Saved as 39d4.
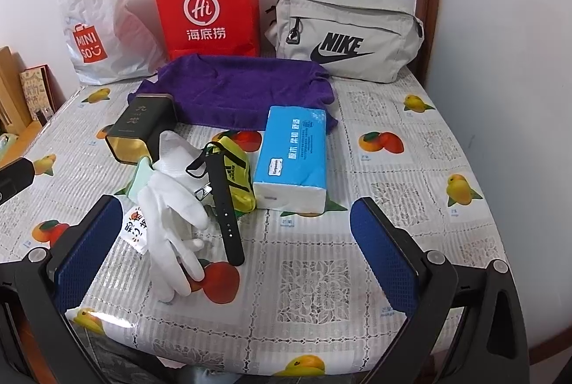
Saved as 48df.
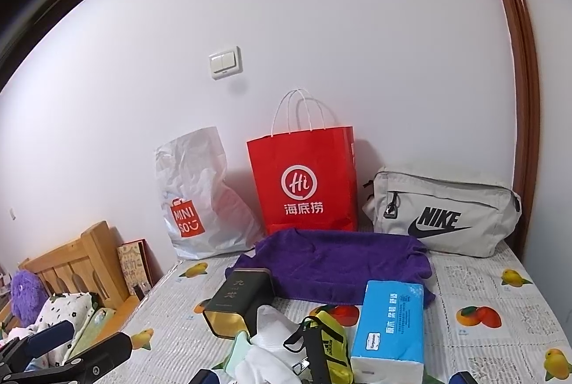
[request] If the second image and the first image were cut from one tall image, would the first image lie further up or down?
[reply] Down
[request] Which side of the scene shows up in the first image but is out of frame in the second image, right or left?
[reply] Right
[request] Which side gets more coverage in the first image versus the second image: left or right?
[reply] Right
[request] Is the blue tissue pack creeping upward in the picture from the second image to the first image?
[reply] Yes
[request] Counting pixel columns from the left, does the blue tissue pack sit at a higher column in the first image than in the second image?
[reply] No
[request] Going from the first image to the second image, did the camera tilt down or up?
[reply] Up
